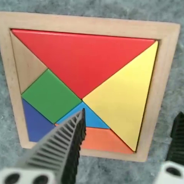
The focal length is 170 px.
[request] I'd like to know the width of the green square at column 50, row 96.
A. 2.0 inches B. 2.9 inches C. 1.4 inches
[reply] C
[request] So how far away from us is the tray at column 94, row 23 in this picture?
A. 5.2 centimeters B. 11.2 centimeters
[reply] B
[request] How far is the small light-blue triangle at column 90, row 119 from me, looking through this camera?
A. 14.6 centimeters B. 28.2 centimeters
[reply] A
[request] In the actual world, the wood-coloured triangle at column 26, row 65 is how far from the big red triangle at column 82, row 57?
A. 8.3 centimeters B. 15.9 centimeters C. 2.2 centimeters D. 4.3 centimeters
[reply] D
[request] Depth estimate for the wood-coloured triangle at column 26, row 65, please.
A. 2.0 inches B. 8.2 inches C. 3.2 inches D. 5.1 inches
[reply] D
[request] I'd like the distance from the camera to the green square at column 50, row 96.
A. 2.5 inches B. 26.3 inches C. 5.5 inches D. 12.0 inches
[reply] C
